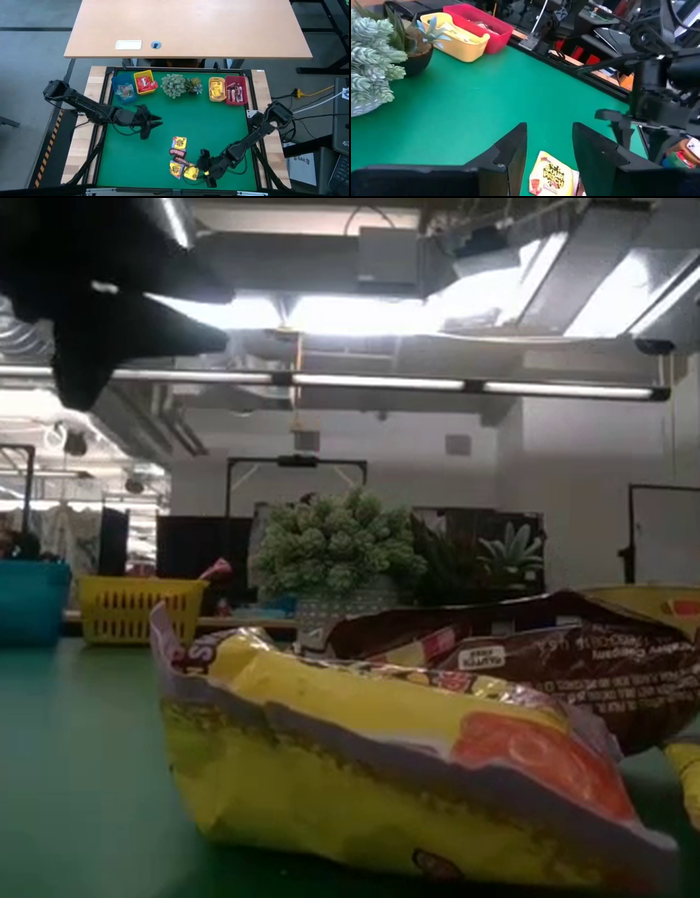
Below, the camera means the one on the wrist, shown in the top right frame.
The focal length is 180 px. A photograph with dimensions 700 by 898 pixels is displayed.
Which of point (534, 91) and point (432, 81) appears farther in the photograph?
point (534, 91)

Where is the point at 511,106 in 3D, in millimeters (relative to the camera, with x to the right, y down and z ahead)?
(-34, 14, 392)

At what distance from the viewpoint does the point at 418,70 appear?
34.2cm

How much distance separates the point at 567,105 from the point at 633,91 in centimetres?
16.5

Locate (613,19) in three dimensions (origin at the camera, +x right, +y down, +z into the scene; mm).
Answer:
(532, -490, 1068)

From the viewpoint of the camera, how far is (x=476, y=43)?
0.418 meters

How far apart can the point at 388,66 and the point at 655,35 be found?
0.427m

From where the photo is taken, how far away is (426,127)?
11.07 inches

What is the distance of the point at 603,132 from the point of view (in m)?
0.446

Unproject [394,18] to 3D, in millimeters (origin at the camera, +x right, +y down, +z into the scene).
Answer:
(-201, -124, 264)

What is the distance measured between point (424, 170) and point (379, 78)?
234mm

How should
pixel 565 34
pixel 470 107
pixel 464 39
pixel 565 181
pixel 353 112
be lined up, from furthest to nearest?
pixel 565 34
pixel 464 39
pixel 470 107
pixel 565 181
pixel 353 112

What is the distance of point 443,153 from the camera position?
0.858 feet

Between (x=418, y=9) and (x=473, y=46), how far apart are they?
0.901 feet

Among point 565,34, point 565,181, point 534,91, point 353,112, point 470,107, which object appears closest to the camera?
point 353,112

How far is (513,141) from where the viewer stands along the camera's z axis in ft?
0.255

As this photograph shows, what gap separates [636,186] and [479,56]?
48.8 cm

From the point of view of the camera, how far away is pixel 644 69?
33.5cm

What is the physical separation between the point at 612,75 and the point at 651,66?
45.6cm

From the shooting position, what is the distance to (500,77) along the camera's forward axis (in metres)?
0.457

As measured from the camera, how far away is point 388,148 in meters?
0.238

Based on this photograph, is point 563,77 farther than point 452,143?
Yes

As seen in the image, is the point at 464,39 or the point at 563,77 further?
the point at 563,77
